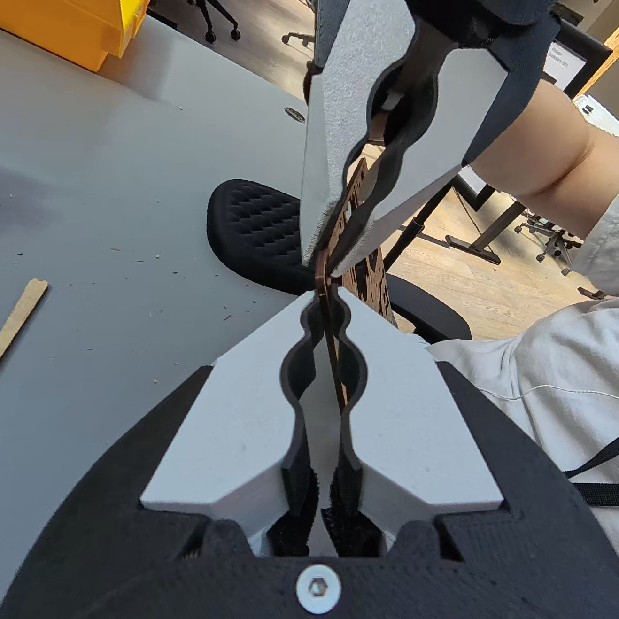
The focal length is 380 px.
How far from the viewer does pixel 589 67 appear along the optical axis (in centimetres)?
59.6

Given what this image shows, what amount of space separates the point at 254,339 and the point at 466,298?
2.25 meters

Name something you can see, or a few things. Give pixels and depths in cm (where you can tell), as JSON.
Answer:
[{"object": "grey table", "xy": [99, 167], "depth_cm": 31.4}, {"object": "wooden sheet", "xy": [333, 355]}]

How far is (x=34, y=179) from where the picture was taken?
27.5 cm

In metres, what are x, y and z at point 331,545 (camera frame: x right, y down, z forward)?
(0.014, 0.137, 0.211)

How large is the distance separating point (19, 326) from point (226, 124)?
35.0 cm

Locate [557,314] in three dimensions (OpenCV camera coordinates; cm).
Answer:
(26.7, 0.7, 38.9)

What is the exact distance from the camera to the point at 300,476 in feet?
0.25

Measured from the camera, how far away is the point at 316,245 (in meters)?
0.14

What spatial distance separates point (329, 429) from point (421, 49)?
0.722 ft

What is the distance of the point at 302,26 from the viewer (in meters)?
4.36

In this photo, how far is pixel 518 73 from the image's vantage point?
145mm

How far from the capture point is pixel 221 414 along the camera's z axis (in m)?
0.08

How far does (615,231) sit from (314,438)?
33.4 cm

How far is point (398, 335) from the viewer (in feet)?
0.34
